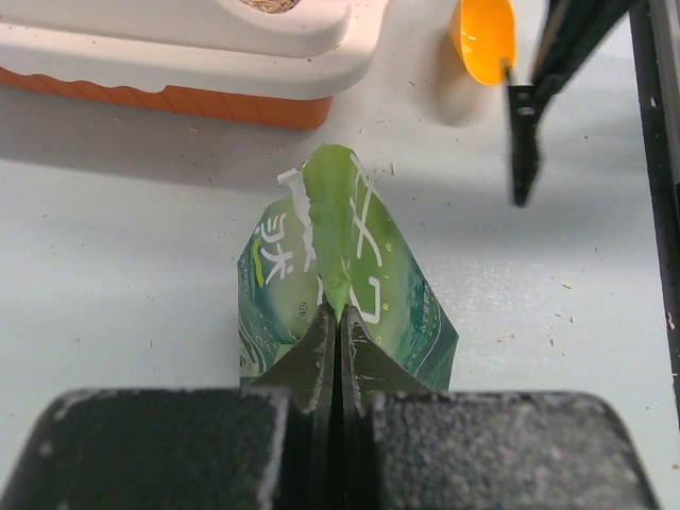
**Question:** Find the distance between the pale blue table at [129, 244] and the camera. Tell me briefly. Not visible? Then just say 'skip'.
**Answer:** Roughly 34.9 centimeters.

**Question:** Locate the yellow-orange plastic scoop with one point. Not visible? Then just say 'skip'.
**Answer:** [483, 36]

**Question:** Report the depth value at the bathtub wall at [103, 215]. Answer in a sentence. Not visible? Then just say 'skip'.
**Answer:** skip

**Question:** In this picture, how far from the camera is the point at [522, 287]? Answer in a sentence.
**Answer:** The depth is 35.0 centimeters.

